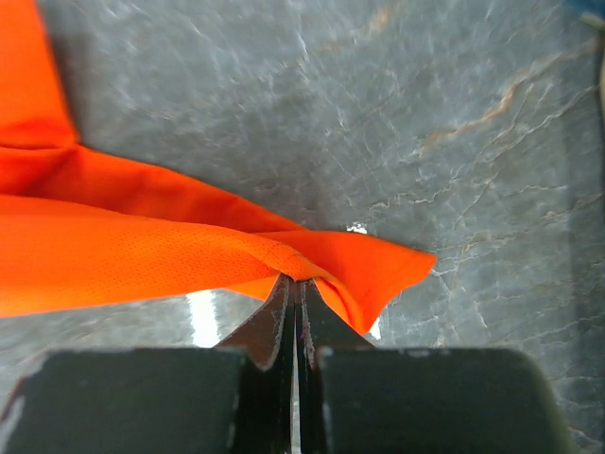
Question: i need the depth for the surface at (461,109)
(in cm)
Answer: Roughly 28.2 cm.

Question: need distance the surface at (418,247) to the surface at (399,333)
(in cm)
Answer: Roughly 7.1 cm.

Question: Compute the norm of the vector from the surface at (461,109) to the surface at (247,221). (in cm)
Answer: Roughly 18.7 cm.

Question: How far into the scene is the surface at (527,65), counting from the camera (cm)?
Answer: Roughly 27.7 cm.

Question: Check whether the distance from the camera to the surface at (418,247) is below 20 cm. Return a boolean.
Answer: False

